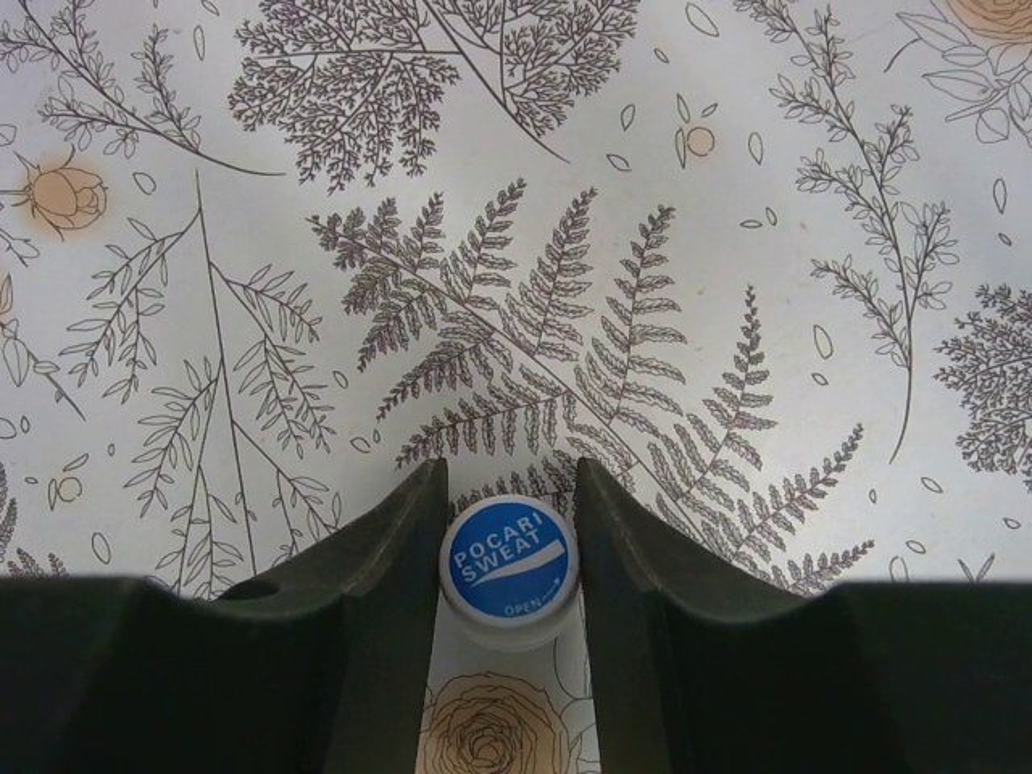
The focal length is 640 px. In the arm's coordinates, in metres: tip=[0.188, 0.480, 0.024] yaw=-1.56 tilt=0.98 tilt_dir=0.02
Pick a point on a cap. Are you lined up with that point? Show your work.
Cap: pixel (510, 565)
Where the gripper would land if lowered vertically: (511, 475)
Offset right in the picture ≈ 0.001 m
Offset up in the picture ≈ -0.017 m
Picture right, in the arm's axes = (cos(yaw), sin(yaw)) = (cos(-1.56), sin(-1.56)) = (0.011, -1.000)
Picture up, in the arm's axes = (-sin(yaw), cos(yaw)) = (1.000, 0.011)
Move = offset right · picture right + offset up · picture up = 0.001 · (0.011, -1.000) + (-0.017) · (1.000, 0.011) = (-0.017, -0.001) m
Goal = tip + move = (0.188, 0.480) + (-0.017, -0.001) = (0.171, 0.479) m
Length of the move = √((-0.017)² + (-0.001)²) = 0.017 m
Lined up (within 0.02 m)? 0.017 < 0.02, so yes
